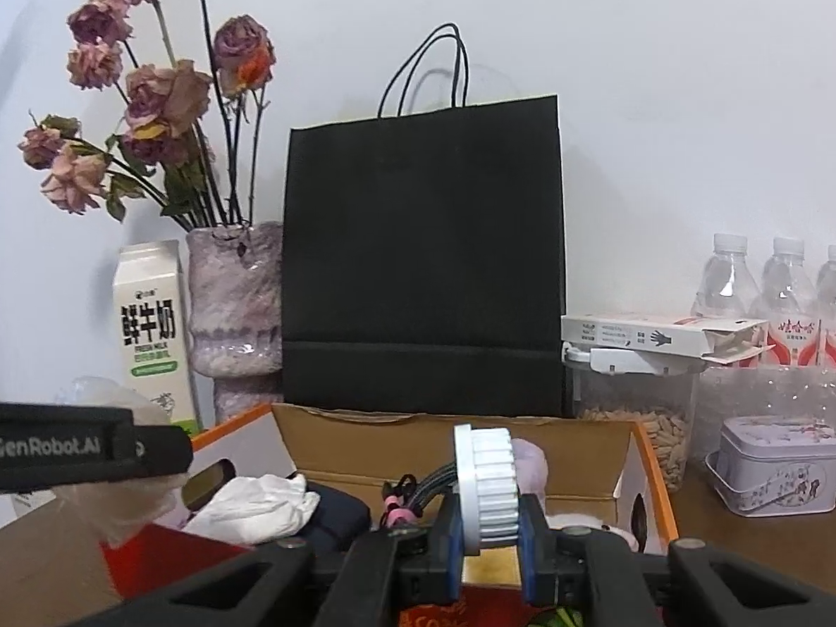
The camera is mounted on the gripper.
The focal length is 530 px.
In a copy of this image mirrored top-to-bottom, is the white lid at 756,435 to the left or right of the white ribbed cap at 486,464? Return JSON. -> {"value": "right"}
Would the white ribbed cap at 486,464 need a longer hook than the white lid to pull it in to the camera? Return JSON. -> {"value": "no"}
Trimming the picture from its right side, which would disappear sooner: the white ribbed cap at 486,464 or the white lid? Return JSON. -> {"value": "the white lid"}
